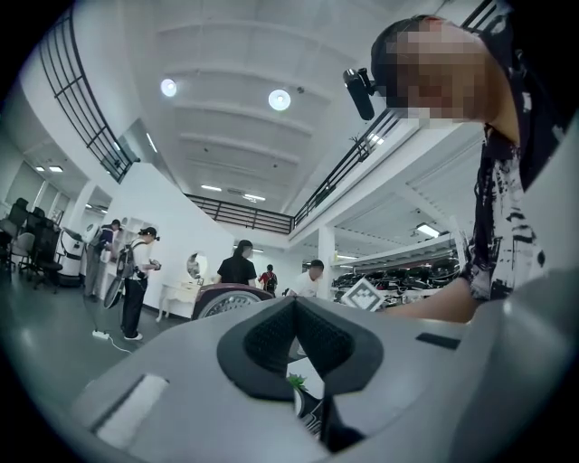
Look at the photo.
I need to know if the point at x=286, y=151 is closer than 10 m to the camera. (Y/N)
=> Y
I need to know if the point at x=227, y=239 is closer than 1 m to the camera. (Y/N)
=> N
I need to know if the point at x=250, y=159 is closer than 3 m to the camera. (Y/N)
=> N
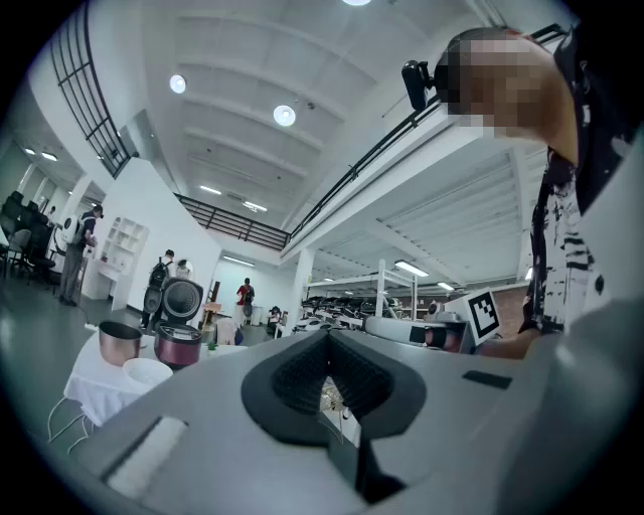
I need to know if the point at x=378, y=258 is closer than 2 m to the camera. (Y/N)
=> N
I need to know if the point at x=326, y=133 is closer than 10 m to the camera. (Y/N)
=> Y
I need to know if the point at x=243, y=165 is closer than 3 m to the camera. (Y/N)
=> N
